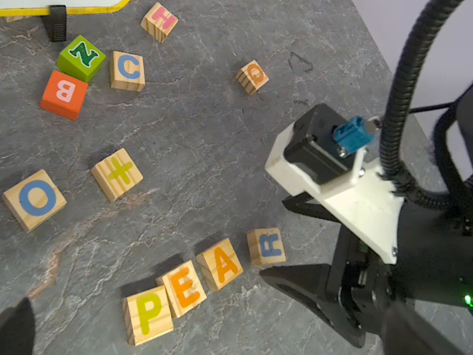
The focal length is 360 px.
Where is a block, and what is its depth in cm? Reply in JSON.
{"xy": [32, 199], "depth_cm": 25.4}
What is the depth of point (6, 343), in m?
0.085
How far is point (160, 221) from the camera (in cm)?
31.1
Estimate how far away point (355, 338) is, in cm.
22.5
